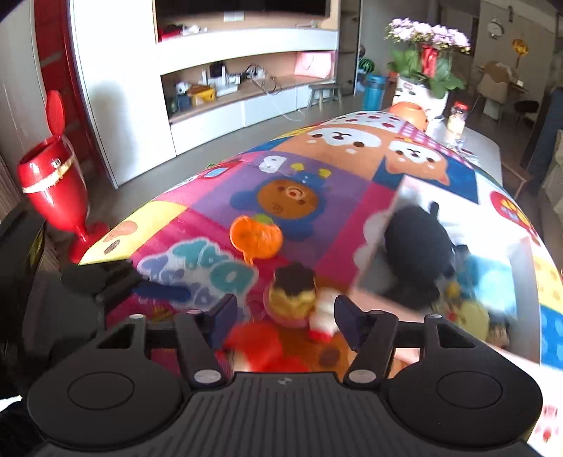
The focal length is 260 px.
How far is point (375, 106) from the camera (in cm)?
73.6
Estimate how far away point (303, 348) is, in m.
0.222
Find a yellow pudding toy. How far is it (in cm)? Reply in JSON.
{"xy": [292, 295], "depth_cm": 21.8}
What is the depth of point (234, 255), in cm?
29.8
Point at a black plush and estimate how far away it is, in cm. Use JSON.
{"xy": [415, 246], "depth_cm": 23.5}
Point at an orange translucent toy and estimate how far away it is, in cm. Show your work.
Pixel: (254, 239)
Opposite edges: (232, 244), (280, 229)
Size in pixels = sqrt((280 - 232)^2 + (244 - 229)^2) = 50 px
Real size ≈ 5.5 cm
Distance = focal length * real size / size in pixels = 260 * 5.5 / 50 = 28.6 cm
